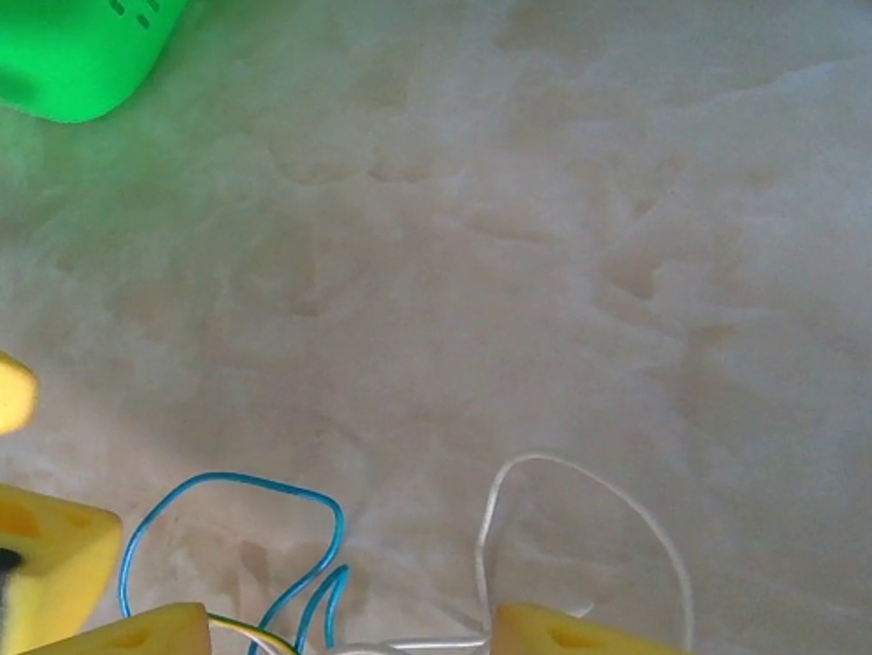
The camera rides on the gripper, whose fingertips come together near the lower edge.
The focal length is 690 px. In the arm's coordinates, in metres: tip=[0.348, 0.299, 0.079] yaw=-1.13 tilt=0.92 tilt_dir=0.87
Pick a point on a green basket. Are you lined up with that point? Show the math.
Green basket: at (44, 32)
Where the gripper would land, going straight down: (496, 637)
Error right in the picture ~ -0.115 m
Error up in the picture ~ 0.177 m
Picture right, in the arm's axes = (cos(yaw), sin(yaw)) = (cos(-1.13), sin(-1.13)) = (0.427, -0.904)
Picture up, in the arm's axes = (-sin(yaw), cos(yaw)) = (0.904, 0.427)
Move = error right * picture right + error up * picture up = -0.115 * (0.427, -0.904) + 0.177 * (0.904, 0.427) = (0.111, 0.180) m
Target = tip + move = (0.348, 0.299) + (0.111, 0.180) = (0.459, 0.479) m
Distance to move = sqrt(0.111**2 + 0.180**2) = 0.211 m
Lined up (within 0.02 m)? 0.211 >= 0.02, so no
